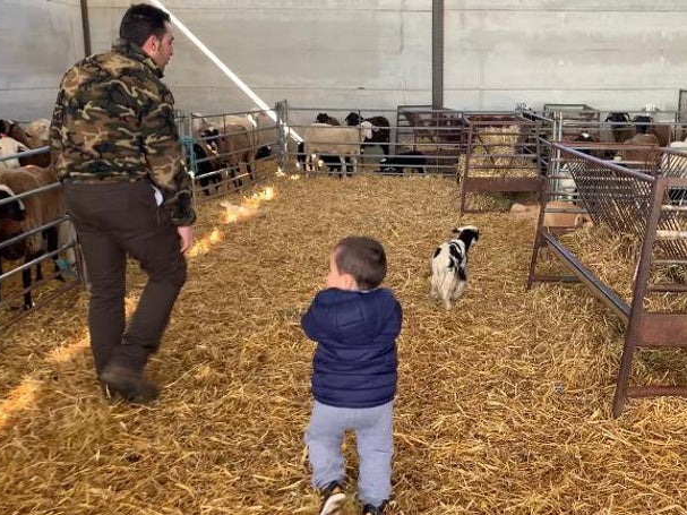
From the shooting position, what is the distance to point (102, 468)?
9.90 feet

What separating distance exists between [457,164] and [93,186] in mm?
8960

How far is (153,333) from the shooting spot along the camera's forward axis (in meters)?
3.46

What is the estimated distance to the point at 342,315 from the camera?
233cm

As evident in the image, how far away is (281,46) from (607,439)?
13802 mm

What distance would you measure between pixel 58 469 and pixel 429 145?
10.1m

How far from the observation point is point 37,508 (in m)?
2.74

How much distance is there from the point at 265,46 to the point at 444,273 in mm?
11877

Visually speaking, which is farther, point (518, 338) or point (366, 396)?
point (518, 338)

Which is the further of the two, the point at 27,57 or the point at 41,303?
the point at 27,57

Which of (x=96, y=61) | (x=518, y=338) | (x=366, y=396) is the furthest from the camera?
(x=518, y=338)

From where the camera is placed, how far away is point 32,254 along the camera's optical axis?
559 centimetres

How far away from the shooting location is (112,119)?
10.3 ft

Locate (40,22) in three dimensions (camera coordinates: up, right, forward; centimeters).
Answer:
(520, -670, 1356)

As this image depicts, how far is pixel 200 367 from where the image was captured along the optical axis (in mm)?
4049

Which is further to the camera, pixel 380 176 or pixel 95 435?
pixel 380 176

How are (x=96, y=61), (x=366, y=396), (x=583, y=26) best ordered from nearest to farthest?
(x=366, y=396) → (x=96, y=61) → (x=583, y=26)

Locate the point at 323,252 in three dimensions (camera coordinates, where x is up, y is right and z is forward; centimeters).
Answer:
(5, -23, 690)

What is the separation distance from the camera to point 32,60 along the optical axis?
43.7ft

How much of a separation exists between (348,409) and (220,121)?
12613 mm

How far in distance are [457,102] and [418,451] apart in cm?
1335

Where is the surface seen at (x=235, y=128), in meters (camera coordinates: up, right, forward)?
(2.50, -2.09, 11.87)

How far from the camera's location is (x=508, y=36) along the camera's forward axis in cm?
1491
